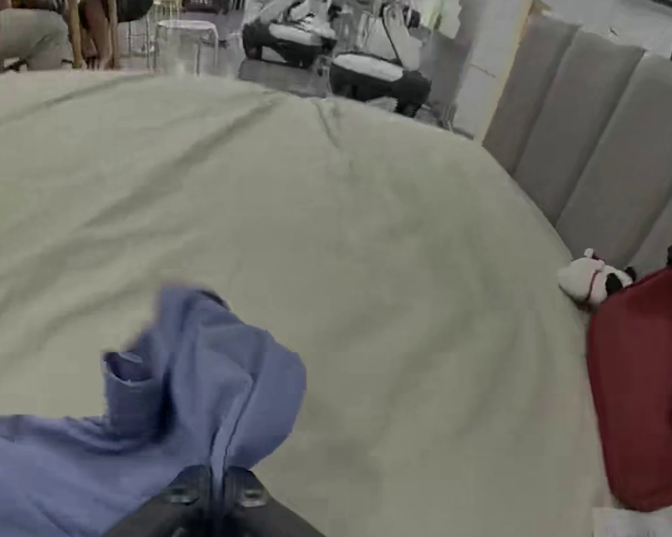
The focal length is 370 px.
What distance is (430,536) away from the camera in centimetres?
17.4

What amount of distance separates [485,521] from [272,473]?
143 mm

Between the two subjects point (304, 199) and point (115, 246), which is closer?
point (115, 246)

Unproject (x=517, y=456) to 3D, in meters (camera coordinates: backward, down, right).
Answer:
(-0.233, 0.127, 0.142)

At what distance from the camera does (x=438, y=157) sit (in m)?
0.623

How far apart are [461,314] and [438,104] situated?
3.050 metres

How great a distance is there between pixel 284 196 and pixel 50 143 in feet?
0.971

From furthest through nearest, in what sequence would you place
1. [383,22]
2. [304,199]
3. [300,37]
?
1. [300,37]
2. [383,22]
3. [304,199]

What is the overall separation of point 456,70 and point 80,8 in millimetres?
2608

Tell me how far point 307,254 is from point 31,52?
1.640 meters

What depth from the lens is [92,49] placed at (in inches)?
64.60

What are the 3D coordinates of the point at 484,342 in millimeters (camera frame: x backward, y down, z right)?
(-306, 59, 130)

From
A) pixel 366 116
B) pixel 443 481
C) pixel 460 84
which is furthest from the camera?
pixel 460 84

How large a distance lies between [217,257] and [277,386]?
0.174 meters

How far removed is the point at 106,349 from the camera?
186 millimetres

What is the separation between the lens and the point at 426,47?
288.4cm

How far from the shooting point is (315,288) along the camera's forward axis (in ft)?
0.934

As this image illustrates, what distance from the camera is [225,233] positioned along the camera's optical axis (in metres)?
0.300

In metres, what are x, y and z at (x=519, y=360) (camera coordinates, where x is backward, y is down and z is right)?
(-0.306, 0.074, 0.168)

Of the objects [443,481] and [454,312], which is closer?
[443,481]

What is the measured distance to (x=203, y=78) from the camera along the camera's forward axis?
2.109ft

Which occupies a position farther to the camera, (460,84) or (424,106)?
(424,106)

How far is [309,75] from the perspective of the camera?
9.804 feet
